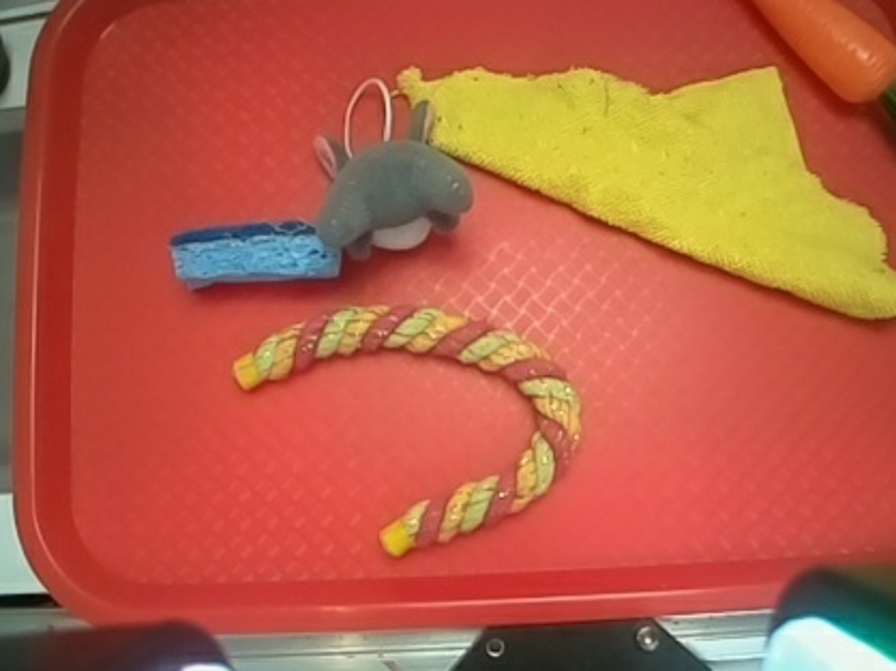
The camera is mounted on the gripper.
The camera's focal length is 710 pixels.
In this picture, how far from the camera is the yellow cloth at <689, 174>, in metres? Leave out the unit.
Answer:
0.286
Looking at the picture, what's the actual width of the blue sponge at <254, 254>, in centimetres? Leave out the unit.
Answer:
2.3
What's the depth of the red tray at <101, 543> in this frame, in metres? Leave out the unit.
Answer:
0.281
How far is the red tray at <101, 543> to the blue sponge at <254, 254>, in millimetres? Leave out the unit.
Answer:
133
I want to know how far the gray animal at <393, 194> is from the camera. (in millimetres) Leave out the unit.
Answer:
254
